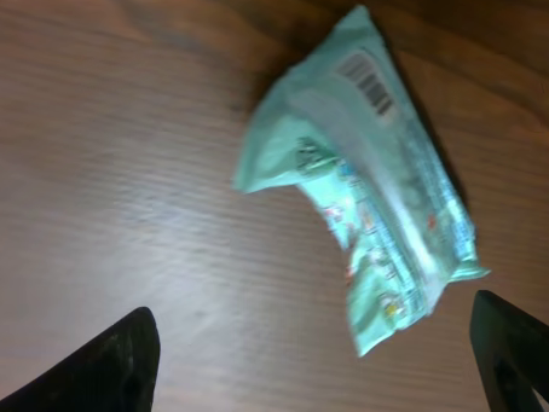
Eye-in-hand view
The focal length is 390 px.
In the wrist camera view, aligning the jaws with the green packet at (337, 141) takes a move of 1.1 centimetres to the right and 3.2 centimetres up.
The straight-line distance between the gripper tips and the small barcode at (357, 68) is 9.3 centimetres.
The axial distance from the jaws to the green packet at (337, 141) is 5.4 centimetres.
